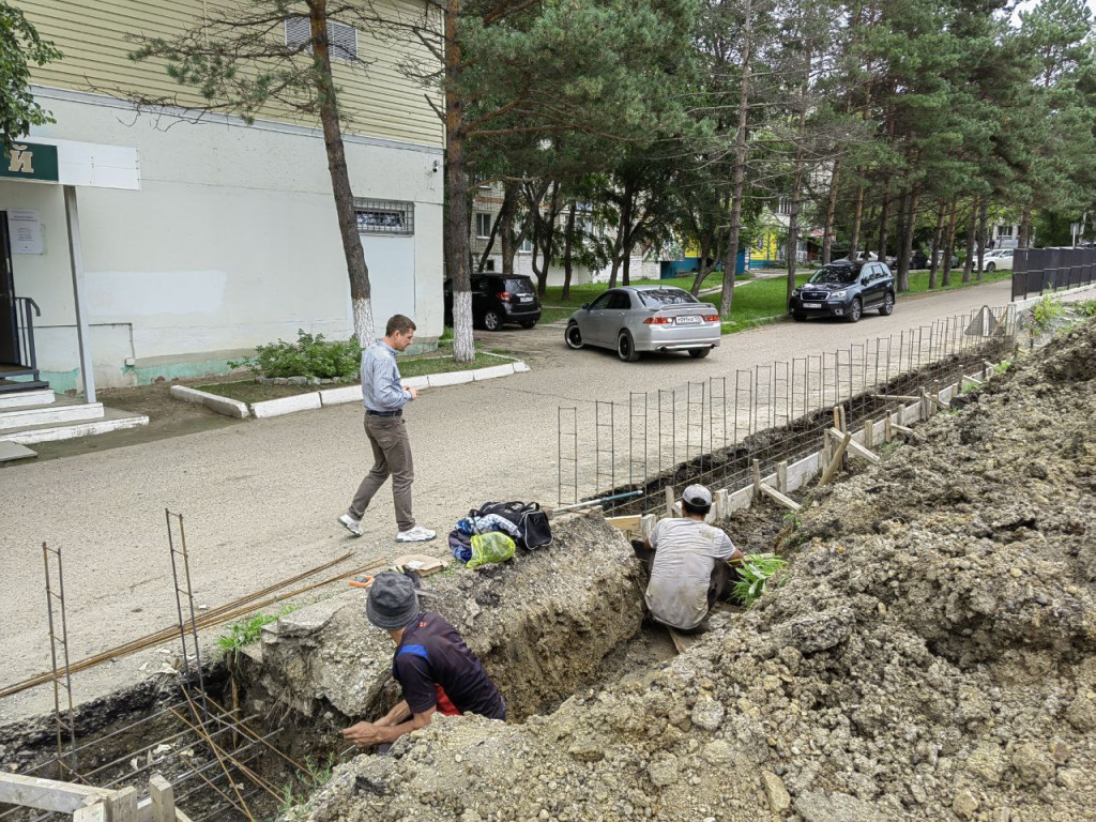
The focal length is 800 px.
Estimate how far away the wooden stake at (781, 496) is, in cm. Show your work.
Endpoints: (759, 486), (799, 510)
Physical span ≈ 42.2 cm
Span in the image = √((799 - 759)² + (510 - 486)²) = 47 px
Distance = focal length · physical span / span in the image = 800 · 42.2 / 47 = 718.3 cm
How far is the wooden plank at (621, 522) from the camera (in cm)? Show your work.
Endpoints: (605, 521), (641, 518)
Physical span ≈ 29.4 cm
Span in the image = √((641 - 605)² + (521 - 518)²) = 36 px
Distance = focal length · physical span / span in the image = 800 · 29.4 / 36 = 653.3 cm
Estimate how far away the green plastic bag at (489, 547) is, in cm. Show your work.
Endpoints: (471, 552), (515, 544)
Physical span ≈ 30.0 cm
Span in the image = √((515 - 471)² + (552 - 544)²) = 45 px
Distance = focal length · physical span / span in the image = 800 · 30.0 / 45 = 533.3 cm
